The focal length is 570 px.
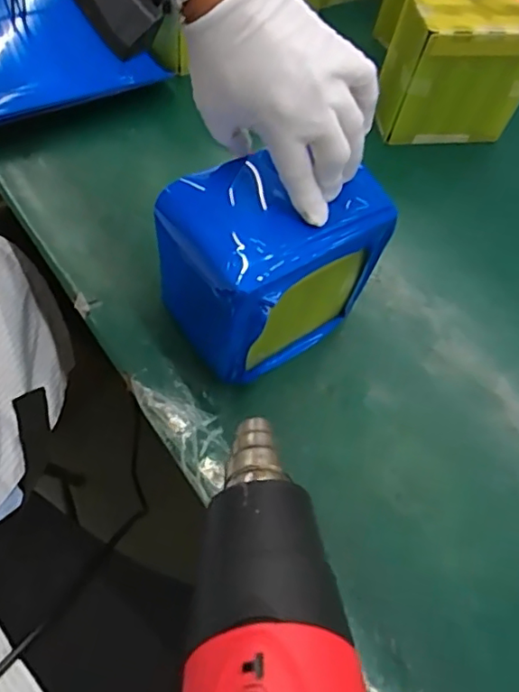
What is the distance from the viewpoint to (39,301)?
60.1 centimetres

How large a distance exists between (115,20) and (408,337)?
351 mm

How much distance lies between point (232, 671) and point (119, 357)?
1.042 ft

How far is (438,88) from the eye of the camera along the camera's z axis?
582 millimetres

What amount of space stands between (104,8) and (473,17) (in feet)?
1.327

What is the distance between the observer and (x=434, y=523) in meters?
0.463

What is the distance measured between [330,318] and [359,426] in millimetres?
93

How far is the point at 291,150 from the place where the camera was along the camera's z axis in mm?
349

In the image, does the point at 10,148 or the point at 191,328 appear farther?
the point at 10,148

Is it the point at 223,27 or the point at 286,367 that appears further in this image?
the point at 286,367

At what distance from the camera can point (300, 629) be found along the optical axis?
0.723ft

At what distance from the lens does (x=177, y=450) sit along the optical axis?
0.458 m

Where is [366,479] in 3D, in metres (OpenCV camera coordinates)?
(0.084, 0.103, 0.473)

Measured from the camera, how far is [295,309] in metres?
0.481

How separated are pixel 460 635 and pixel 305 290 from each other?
26.8 centimetres

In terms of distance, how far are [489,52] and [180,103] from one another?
337 mm

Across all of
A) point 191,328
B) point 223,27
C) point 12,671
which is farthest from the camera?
point 191,328

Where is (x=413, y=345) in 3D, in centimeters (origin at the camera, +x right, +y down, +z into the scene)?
(13.6, -0.3, 51.7)

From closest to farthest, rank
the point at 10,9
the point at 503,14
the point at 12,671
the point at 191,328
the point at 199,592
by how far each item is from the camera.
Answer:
the point at 199,592 < the point at 12,671 < the point at 191,328 < the point at 503,14 < the point at 10,9

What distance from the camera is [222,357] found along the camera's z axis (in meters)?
0.474

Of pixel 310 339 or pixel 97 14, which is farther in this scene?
pixel 310 339

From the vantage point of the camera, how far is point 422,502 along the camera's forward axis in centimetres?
46.8

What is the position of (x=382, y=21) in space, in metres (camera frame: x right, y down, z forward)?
(0.159, -0.422, 0.707)
